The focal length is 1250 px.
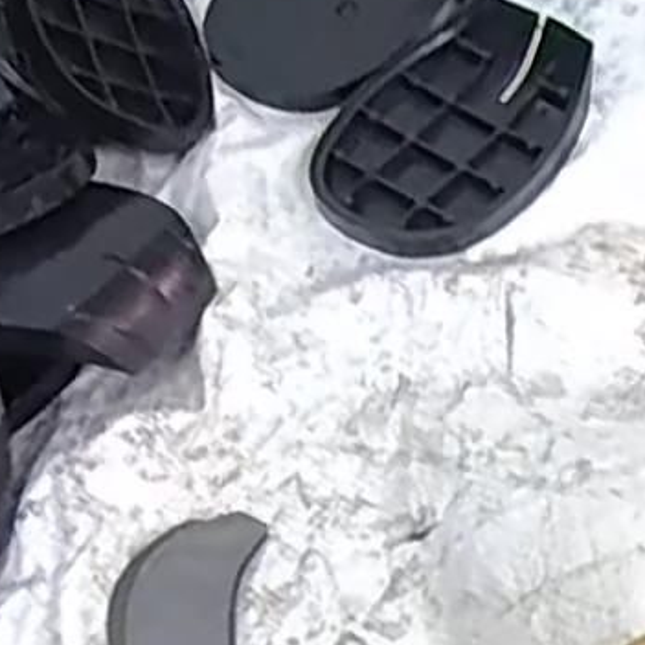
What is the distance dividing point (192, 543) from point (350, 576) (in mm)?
57

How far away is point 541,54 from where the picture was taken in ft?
1.83

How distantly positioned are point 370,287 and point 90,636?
17.8cm

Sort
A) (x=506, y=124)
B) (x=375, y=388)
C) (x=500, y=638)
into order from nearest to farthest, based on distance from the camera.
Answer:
1. (x=500, y=638)
2. (x=375, y=388)
3. (x=506, y=124)

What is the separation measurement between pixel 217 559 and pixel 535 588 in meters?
0.11

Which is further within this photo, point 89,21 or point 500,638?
point 89,21

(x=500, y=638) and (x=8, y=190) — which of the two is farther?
(x=8, y=190)

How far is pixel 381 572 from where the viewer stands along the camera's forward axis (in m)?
0.44

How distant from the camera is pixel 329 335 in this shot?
1.643ft

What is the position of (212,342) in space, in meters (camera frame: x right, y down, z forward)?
(-0.044, 0.008, 0.501)

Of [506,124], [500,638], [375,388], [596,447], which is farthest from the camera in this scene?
[506,124]

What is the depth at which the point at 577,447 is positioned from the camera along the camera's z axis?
0.44 meters

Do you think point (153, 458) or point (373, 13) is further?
point (373, 13)

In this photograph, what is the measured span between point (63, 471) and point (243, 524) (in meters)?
0.07

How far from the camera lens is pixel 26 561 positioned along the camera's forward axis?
438mm

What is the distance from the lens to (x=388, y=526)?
449 mm

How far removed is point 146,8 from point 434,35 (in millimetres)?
137

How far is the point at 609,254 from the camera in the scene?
0.51 metres

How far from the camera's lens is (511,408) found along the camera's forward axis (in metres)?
0.47

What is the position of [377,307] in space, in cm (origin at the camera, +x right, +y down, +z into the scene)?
(2.2, -0.6, 50.1)

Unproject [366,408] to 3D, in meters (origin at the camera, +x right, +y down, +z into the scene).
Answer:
(0.017, 0.034, 0.491)

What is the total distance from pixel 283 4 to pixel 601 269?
20.2 centimetres

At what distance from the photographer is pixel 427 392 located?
0.49 m
